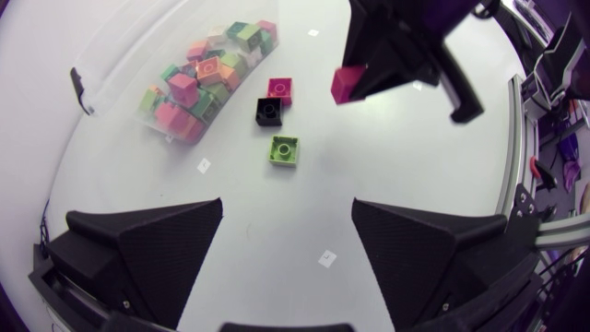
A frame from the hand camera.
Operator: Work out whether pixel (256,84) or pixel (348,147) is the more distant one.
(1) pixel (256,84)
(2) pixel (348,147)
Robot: (1) pixel (256,84)
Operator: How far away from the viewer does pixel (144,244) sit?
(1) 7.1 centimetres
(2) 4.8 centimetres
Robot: (2) 4.8 centimetres
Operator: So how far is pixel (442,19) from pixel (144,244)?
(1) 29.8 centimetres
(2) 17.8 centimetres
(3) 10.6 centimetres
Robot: (2) 17.8 centimetres
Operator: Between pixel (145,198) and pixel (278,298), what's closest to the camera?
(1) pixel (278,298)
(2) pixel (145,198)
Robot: (1) pixel (278,298)
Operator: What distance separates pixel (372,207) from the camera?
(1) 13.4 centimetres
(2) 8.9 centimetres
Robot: (2) 8.9 centimetres
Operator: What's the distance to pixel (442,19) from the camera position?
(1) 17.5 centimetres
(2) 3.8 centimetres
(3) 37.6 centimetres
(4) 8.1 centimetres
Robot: (4) 8.1 centimetres
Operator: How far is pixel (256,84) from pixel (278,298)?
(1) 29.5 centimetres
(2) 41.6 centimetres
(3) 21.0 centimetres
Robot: (1) 29.5 centimetres
